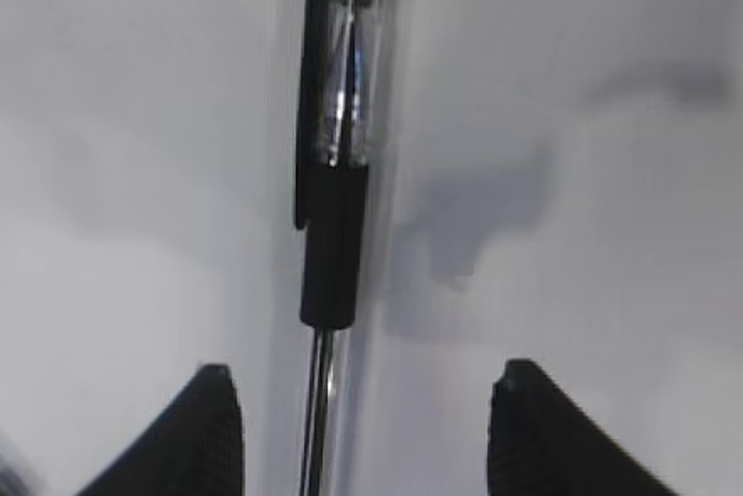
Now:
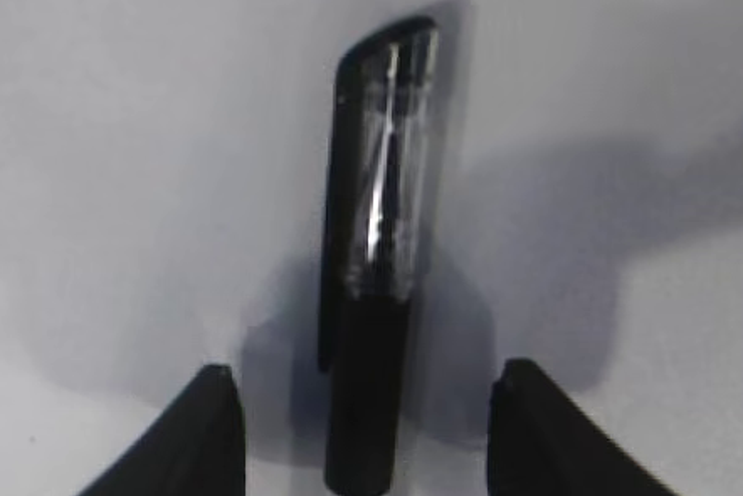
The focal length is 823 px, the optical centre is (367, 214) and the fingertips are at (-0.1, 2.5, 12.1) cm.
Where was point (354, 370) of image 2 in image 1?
[324, 227]
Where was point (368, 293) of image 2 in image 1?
[334, 157]
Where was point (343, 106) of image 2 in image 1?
[313, 0]
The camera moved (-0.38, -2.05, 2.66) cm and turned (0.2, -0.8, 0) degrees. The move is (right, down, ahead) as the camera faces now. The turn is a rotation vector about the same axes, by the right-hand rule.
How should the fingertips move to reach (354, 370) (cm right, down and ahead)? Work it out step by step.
Match in image 1: (324, 227)
Lens distortion: small
With the camera's turn undone = (324, 227) rotated by (-0.2, 0.8, 0) degrees = (336, 230)
Disparity in y = 230 − 370 = -140 px
Pixels from centre = 230 − 214 = 16 px
Depth = (focal length × move down − pixels from centre × move ahead) / disparity = (823 × (-2.05) − 16 × 2.66) / (-140) = (-1687.15 − 42.56) / (-140) = -1729.71 / (-140) = 12.4 cm
Right of the camera = (x − centre x) × depth / focal length = (354 − 367) × 12.4 / 823 = -0.2 cm
Down from the camera = (y − centre y) × depth / focal length = (370 − 214) × 12.4 / 823 = 2.4 cm
Offset = (right, down, depth) − fingertips = (-0.2, 2.4, 12.4) − (-0.1, 2.5, 12.1) = (-0.1, -0.1, 0.3) cm
Between the fingers? yes
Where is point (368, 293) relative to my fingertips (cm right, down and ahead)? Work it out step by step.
Match in image 1: (334, 157)
Lens distortion: small
With the camera's turn undone = (334, 157) rotated by (-0.2, 0.8, 0) degrees = (346, 160)
Disparity in y = 160 − 293 = -133 px
Pixels from centre = 160 − 214 = -54 px
Depth = (focal length × move down − pixels from centre × move ahead) / disparity = (823 × (-2.05) − (-54) × 2.66) / (-133) = (-1687.15 − (-143.64)) / (-133) = -1543.51 / (-133) = 11.6 cm
Right of the camera = (x − centre x) × depth / focal length = (368 − 367) × 11.6 / 823 = 0.0 cm
Down from the camera = (y − centre y) × depth / focal length = (293 − 214) × 11.6 / 823 = 1.1 cm
Offset = (right, down, depth) − fingertips = (0.0, 1.1, 11.6) − (-0.1, 2.5, 12.1) = (0.1, -1.4, -0.5) cm
Between the fingers? maybe
